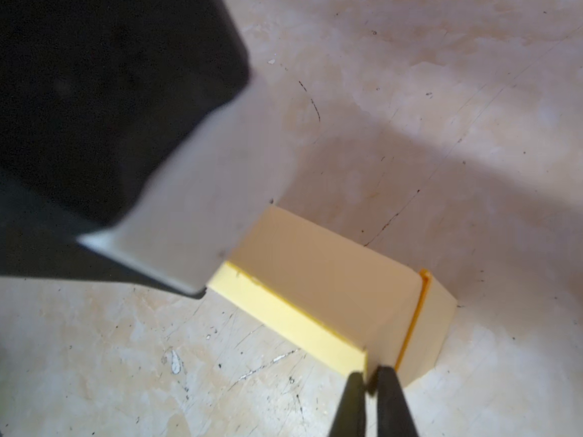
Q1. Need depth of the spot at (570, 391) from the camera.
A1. 149 mm.

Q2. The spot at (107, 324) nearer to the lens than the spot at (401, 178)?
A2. No.

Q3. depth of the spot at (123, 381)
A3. 309 mm.

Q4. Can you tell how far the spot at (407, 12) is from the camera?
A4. 254 mm.

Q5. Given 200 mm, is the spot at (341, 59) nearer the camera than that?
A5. No.

